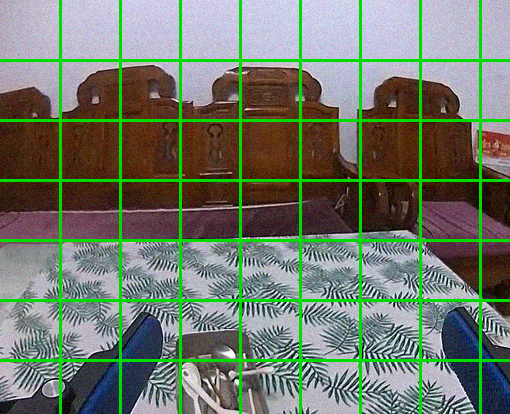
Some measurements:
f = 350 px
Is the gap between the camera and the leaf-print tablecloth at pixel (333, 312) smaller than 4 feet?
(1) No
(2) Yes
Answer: 2
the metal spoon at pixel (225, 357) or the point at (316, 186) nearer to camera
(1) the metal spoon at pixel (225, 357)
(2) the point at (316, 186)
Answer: 1
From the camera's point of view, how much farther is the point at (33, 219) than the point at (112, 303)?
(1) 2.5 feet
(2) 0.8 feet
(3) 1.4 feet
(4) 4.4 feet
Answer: 1
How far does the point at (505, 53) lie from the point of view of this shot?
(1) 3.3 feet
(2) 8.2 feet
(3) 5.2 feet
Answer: 3
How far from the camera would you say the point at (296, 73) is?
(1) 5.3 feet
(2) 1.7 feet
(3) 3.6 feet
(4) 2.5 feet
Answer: 1
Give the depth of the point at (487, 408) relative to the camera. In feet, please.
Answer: 0.2 feet
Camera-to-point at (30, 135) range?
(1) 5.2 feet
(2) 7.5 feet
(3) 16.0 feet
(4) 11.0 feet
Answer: 1
